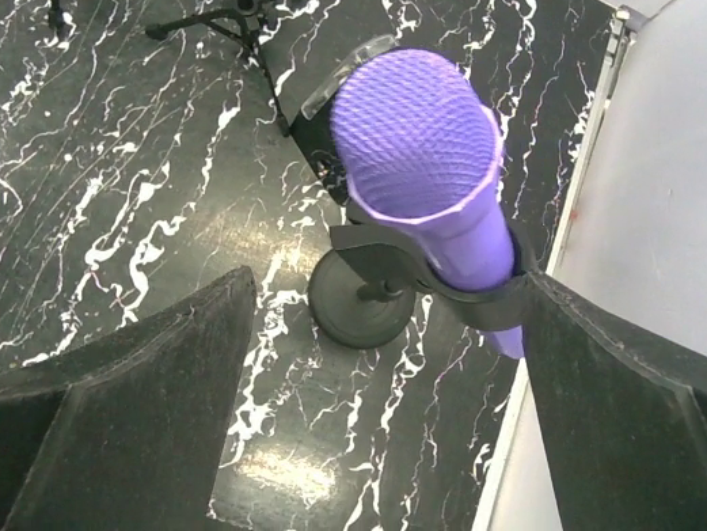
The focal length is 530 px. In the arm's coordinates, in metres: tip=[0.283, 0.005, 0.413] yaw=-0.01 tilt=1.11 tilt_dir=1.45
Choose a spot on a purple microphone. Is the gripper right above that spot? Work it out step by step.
Purple microphone: pixel (424, 151)
Where the gripper would land: (302, 321)
Error right in the image ≈ 0.008 m
Error up in the image ≈ 0.034 m
Image right, in the arm's axes = (cos(yaw), sin(yaw)) = (cos(-0.01), sin(-0.01)) = (1.000, -0.010)
Image up, in the arm's axes = (-sin(yaw), cos(yaw)) = (0.010, 1.000)
Move = error right × image right + error up × image up = 0.008 × (1.000, -0.010) + 0.034 × (0.010, 1.000) = (0.008, 0.034) m
Goal = tip + move = (0.283, 0.005) + (0.008, 0.034) = (0.291, 0.039) m
Distance to move = √(0.008² + 0.034²) = 0.035 m
Lined up (within 0.02 m)? 0.035 ≥ 0.02, so no
